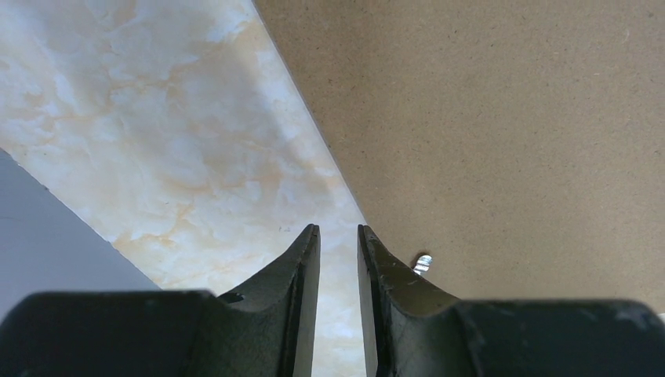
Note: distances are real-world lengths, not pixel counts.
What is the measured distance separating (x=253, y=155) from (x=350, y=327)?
5.73 inches

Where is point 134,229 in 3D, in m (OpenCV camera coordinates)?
(-0.117, 0.024, 0.192)

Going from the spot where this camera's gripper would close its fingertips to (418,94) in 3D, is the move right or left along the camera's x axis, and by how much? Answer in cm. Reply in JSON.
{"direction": "right", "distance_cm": 3.4}

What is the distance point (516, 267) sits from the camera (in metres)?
0.20

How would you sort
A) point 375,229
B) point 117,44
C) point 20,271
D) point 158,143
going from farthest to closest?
1. point 20,271
2. point 375,229
3. point 158,143
4. point 117,44

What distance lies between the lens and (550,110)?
0.470ft

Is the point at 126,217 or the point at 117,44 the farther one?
the point at 126,217

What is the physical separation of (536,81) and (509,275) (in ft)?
0.39

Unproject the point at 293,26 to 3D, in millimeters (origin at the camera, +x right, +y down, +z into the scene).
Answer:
(-17, -62, 129)

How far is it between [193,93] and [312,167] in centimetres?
6.2

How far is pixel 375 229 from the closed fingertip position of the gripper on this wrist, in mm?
41

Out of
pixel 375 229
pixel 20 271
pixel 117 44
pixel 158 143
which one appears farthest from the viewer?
pixel 20 271

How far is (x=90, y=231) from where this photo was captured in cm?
19.6

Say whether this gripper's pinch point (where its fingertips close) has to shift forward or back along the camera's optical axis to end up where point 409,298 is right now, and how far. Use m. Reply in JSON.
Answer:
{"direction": "back", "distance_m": 0.077}

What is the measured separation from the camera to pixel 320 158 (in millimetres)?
162

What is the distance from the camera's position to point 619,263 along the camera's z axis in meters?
0.19

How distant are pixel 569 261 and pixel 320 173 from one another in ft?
0.50

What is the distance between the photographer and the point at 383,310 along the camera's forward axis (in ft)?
0.27

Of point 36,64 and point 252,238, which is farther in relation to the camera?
point 252,238

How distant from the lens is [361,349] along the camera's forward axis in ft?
0.84

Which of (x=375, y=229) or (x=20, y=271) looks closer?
(x=375, y=229)

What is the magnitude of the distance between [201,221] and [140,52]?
8.9cm

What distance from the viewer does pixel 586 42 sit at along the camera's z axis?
0.418 feet

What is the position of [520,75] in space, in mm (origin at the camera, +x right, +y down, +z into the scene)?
(73, -45, 135)

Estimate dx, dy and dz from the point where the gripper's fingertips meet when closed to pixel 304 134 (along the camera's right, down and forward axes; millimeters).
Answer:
(-15, -44, 5)

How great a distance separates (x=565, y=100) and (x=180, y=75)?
0.16 meters

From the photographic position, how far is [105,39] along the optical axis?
0.13 metres
